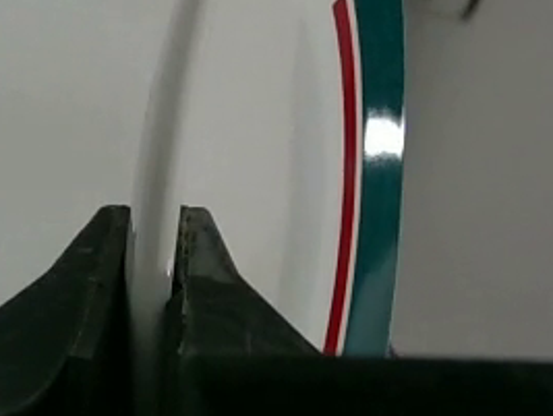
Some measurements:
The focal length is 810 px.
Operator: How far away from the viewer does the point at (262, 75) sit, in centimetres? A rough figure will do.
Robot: around 20 cm
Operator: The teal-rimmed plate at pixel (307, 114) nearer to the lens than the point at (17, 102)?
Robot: yes
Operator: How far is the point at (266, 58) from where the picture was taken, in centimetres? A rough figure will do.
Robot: around 20 cm
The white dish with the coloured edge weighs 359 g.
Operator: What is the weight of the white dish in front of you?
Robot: 359 g
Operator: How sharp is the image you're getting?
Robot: Rather soft and slightly blurry
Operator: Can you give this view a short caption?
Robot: Dark gripper jaws over a white dish with a red and teal edge.
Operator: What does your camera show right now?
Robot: Two dark gripper jaws are in front of a white, plate-like object with a red stripe and a shiny teal rim, against a plain grey background.
